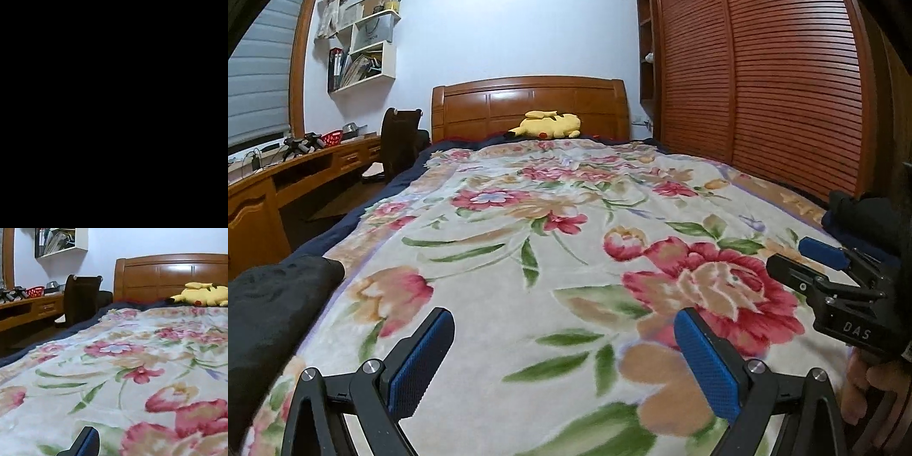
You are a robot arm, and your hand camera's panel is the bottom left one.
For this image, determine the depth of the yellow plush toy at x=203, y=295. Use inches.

The depth is 58.5 inches.

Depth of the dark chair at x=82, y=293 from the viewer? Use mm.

I'd say 1660 millimetres.

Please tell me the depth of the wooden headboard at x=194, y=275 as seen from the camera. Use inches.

Approximately 66.3 inches.

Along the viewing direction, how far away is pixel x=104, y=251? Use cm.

It's 200.1 centimetres away.

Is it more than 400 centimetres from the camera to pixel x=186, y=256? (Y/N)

N.

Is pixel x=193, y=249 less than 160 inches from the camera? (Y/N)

Y.

